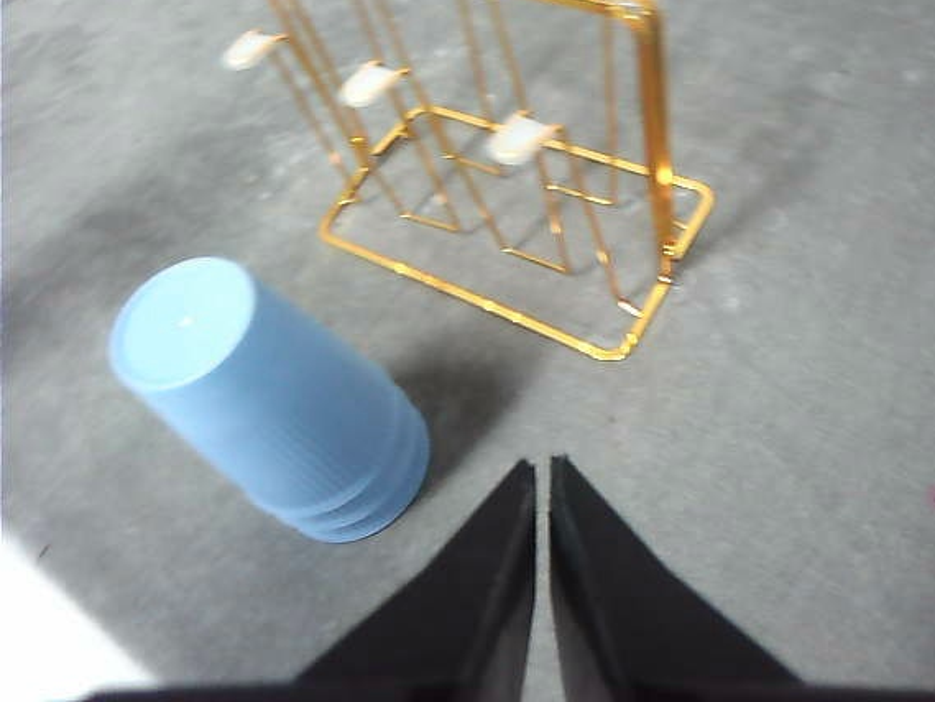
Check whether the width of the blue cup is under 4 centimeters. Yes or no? No.
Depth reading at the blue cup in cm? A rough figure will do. I'd say 29 centimeters.
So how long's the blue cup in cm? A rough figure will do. I make the blue cup about 16 centimeters.
